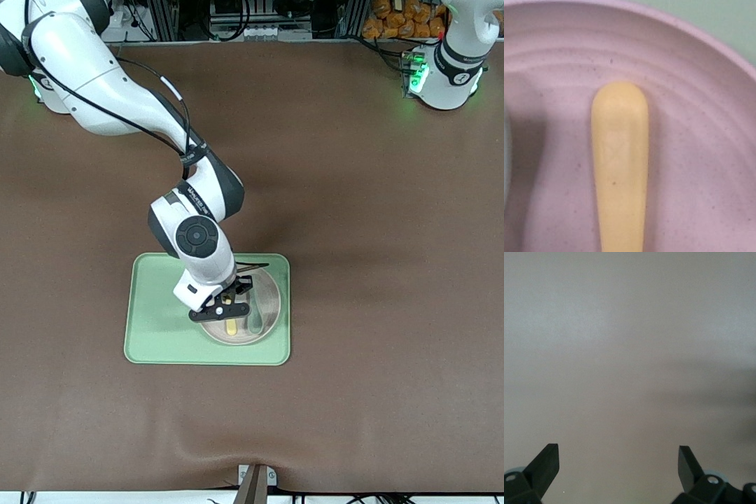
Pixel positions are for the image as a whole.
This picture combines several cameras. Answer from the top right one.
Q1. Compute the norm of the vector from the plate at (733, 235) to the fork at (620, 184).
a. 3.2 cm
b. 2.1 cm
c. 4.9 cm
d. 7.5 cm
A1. c

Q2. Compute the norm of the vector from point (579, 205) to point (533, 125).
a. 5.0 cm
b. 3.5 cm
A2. b

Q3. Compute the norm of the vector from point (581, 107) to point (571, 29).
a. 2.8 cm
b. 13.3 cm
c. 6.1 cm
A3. a

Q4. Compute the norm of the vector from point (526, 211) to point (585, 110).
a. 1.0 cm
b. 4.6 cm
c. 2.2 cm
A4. b

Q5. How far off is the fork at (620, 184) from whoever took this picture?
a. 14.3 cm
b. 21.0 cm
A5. a

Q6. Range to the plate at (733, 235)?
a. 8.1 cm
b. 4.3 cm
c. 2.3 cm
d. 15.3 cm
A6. d

